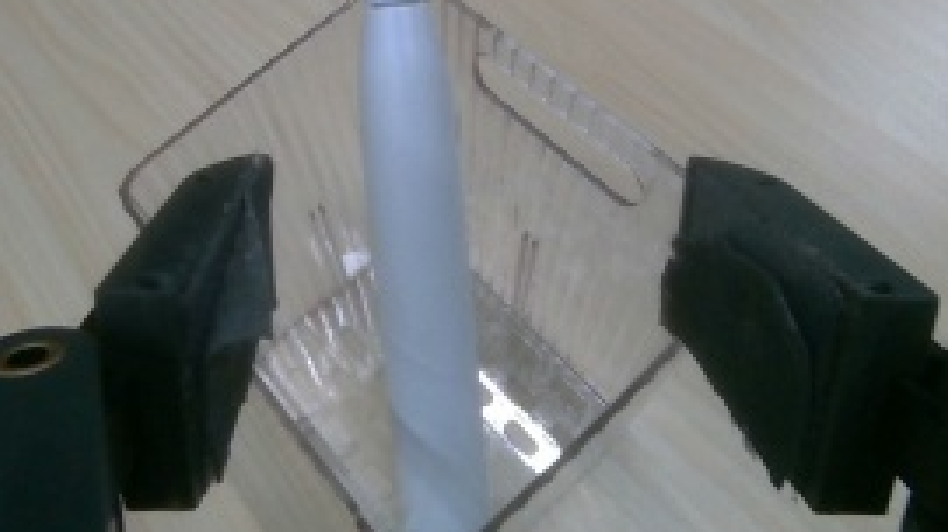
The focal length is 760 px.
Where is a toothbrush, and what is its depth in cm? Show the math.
Position in the image: (407, 117)
Edge pixels: (366, 155), (457, 146)
Size in the image = √((457 − 366)² + (155 − 146)²) = 91 px
Real size ≈ 2.2 cm
Distance = focal length × real size / size in the image = 760 × 2.2 / 91 = 18.4 cm
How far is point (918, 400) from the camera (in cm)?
6.8
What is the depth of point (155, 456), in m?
0.071
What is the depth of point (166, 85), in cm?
33.3
